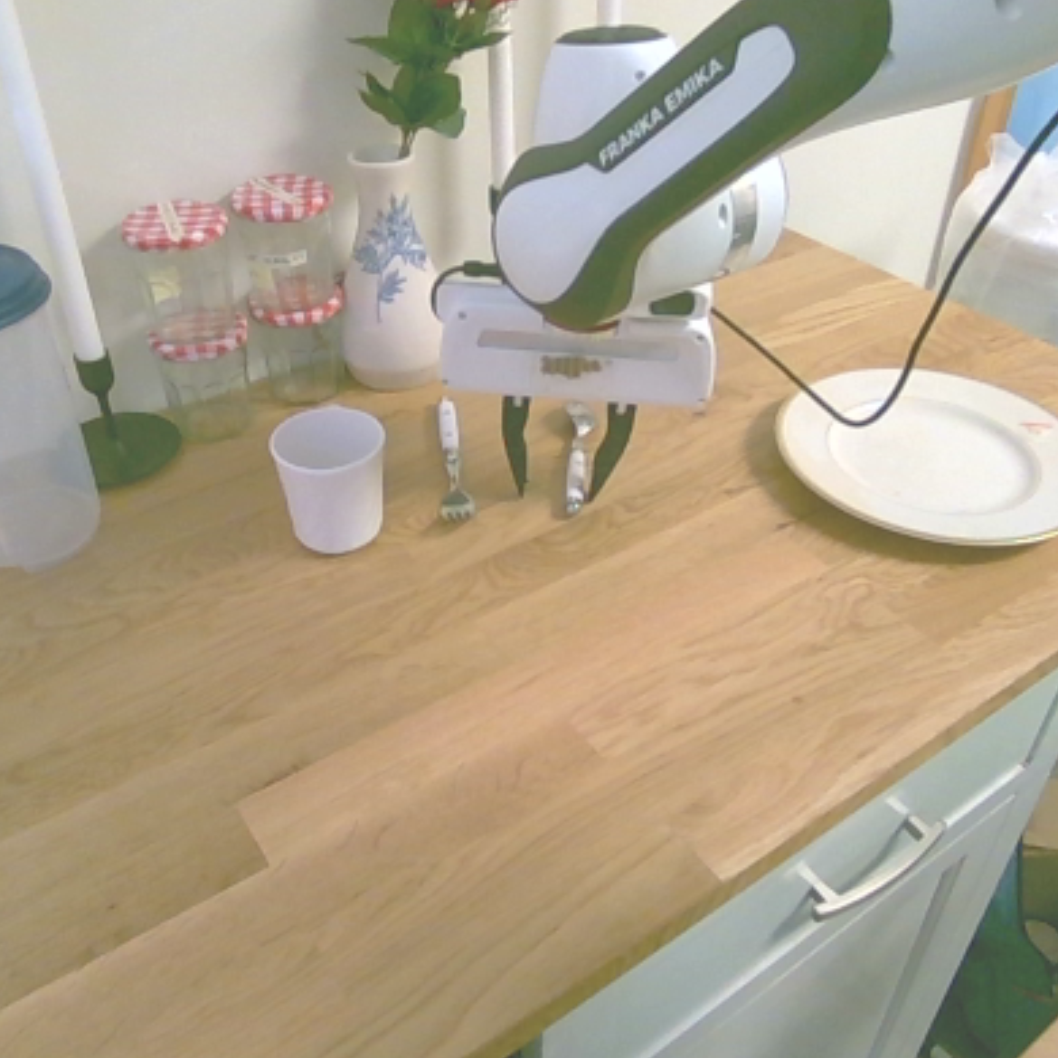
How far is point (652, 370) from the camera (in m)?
0.76
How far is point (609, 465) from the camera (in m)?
0.82
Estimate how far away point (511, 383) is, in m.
0.77
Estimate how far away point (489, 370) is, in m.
0.77
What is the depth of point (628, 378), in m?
0.76
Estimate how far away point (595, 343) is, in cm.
75.2
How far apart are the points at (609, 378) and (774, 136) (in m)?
0.32
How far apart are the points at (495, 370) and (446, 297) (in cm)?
6.3
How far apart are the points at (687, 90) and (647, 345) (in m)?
0.29
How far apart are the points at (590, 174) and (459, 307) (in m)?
0.23
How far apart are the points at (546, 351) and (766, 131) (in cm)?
31.5
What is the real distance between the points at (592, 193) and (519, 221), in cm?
5.0
